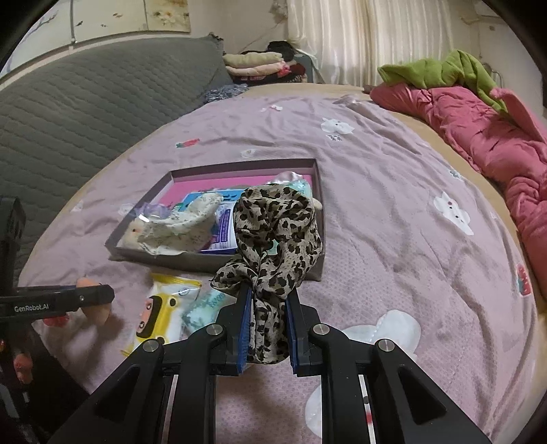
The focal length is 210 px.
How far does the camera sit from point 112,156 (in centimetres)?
60.8

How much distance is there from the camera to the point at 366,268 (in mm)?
209

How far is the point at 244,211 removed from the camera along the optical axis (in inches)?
4.72

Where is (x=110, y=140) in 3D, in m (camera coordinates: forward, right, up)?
(0.588, -0.619, 0.363)

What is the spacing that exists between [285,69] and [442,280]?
1.92 metres

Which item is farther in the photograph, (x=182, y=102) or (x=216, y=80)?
(x=216, y=80)

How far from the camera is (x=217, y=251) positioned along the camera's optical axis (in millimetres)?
213

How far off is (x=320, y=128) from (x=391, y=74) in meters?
0.59

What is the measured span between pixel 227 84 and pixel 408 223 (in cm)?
180.0

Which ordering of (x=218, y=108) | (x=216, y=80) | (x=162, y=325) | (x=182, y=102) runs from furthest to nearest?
1. (x=216, y=80)
2. (x=182, y=102)
3. (x=218, y=108)
4. (x=162, y=325)

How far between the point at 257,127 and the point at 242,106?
0.31 meters

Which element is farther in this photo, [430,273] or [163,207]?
[163,207]

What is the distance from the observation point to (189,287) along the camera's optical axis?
0.673 feet

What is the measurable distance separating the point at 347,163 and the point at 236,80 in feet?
5.65

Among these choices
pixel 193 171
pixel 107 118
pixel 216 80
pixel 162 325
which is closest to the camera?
pixel 162 325

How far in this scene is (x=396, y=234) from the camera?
237 millimetres

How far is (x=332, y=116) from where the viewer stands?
56.6 centimetres

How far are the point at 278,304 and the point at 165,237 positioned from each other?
5.86 inches

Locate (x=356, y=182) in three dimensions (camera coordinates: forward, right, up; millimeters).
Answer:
(320, 142, 85)

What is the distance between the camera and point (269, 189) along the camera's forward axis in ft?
0.42

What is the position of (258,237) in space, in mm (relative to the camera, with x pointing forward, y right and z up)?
(114, -6, -2)

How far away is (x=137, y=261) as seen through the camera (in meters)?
0.24

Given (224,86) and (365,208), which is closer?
(365,208)
